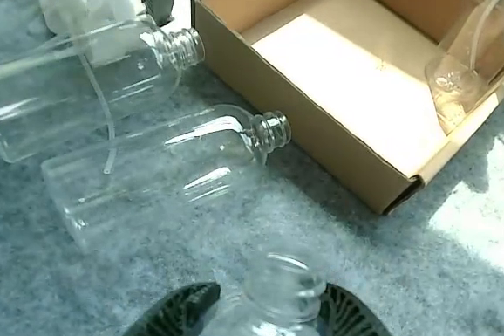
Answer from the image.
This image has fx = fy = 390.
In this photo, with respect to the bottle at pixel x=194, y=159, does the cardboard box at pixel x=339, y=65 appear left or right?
Right.

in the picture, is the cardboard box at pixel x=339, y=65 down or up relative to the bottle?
Up.

